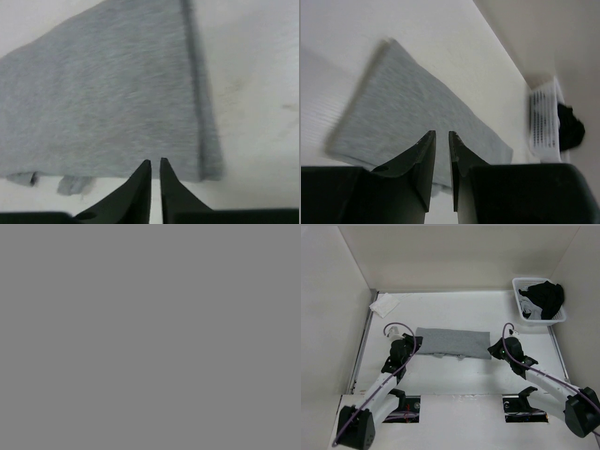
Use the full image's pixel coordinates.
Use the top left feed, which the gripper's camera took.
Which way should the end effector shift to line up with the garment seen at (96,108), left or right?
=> left
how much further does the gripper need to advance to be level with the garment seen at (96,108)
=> 12.0 centimeters
